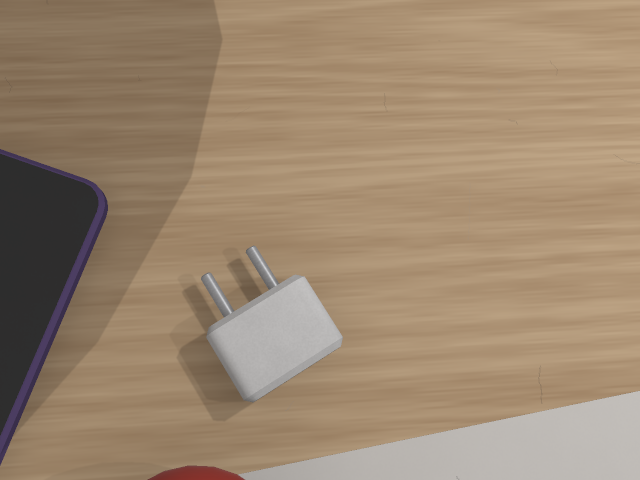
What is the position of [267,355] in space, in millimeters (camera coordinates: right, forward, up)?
(-18, 247, -40)

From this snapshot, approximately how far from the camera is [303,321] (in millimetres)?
251

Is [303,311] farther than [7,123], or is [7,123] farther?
[7,123]

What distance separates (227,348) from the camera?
0.811 ft

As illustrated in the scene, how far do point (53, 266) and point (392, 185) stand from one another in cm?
13.1

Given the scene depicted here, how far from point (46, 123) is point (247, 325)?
0.114 metres

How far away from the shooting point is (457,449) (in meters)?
0.261

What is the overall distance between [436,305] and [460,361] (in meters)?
0.023

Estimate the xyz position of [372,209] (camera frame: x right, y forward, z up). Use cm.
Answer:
(2.0, 27.9, 1.2)

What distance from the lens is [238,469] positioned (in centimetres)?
25.6

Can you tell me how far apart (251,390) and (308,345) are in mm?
25

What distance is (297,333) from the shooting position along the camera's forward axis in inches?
9.83

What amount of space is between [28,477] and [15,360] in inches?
1.62

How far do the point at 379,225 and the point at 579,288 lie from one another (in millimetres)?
81

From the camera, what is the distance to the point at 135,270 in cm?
26.8

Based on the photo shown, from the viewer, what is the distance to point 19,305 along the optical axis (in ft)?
0.835

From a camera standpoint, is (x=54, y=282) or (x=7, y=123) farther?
(x=7, y=123)

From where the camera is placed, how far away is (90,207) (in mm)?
264

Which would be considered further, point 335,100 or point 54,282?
point 335,100

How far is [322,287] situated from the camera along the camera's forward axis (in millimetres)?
271

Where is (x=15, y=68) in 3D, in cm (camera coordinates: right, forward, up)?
(-12.0, 28.3, 6.8)
